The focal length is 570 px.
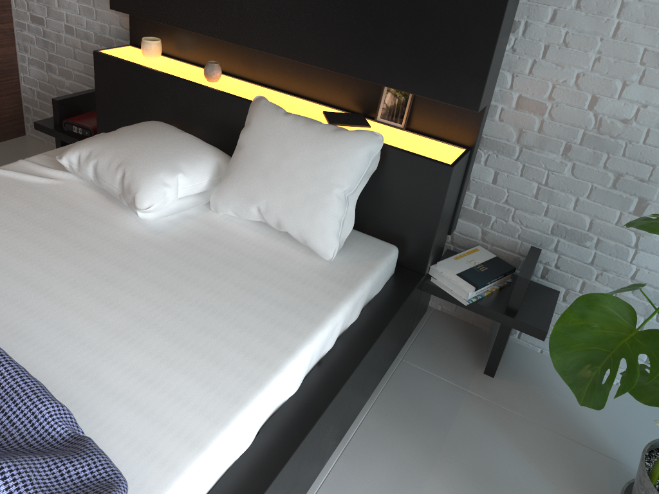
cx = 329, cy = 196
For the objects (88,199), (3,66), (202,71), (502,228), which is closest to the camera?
(88,199)

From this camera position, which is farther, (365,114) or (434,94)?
(365,114)

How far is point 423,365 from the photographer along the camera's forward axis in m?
2.13

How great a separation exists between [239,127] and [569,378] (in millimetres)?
1499

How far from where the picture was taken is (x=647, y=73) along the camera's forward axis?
5.83ft

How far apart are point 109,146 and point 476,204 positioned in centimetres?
138

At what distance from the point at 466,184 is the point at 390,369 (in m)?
0.75

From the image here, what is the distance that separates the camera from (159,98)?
239 cm

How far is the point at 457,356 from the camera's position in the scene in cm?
220

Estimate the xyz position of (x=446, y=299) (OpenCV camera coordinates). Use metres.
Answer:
(0.43, 0.37, 2.06)

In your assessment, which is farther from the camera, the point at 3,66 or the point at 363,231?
the point at 3,66

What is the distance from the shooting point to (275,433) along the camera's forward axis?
137 centimetres

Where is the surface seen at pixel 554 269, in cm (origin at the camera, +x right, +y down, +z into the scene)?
(85, 28, 214)

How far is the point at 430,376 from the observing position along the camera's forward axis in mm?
2087

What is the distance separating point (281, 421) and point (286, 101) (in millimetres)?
1242

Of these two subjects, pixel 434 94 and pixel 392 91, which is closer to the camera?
pixel 434 94

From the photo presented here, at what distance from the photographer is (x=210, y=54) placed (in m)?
2.47

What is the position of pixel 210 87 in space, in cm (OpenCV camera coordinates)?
(-47, -43, 225)

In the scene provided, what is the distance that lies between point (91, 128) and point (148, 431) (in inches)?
74.2

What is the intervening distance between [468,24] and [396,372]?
1.24 m

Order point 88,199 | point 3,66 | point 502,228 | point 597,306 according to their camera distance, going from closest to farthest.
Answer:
point 597,306, point 88,199, point 502,228, point 3,66

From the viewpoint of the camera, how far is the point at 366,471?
170cm

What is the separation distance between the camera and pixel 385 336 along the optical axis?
1799 mm
